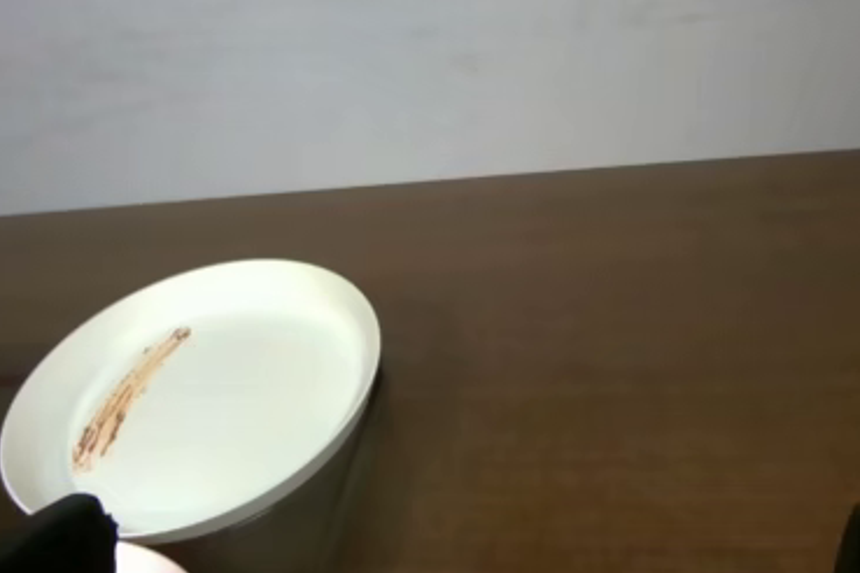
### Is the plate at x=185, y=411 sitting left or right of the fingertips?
left

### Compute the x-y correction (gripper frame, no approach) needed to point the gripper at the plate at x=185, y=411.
left by 0.151 metres / down by 0.164 metres

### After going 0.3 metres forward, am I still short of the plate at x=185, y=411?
no

